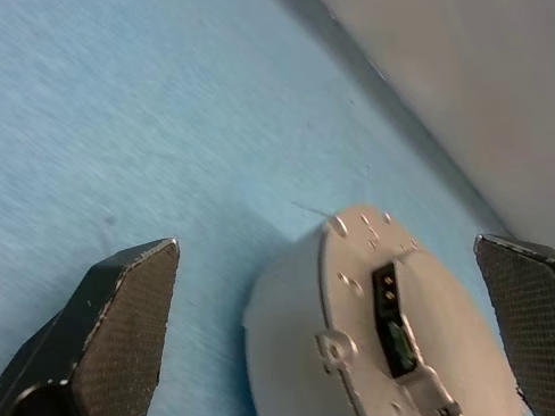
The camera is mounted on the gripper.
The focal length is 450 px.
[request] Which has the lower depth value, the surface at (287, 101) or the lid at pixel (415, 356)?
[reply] Closer: the lid at pixel (415, 356)
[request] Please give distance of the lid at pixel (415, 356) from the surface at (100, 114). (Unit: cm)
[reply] They're about 11.0 centimetres apart.
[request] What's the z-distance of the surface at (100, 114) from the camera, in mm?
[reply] The camera is 135 millimetres from the surface at (100, 114).
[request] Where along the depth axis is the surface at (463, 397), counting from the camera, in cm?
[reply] Its depth is about 10.6 centimetres.
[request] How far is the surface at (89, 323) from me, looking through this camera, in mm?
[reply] About 65 millimetres.
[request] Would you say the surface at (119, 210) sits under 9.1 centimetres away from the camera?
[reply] No.
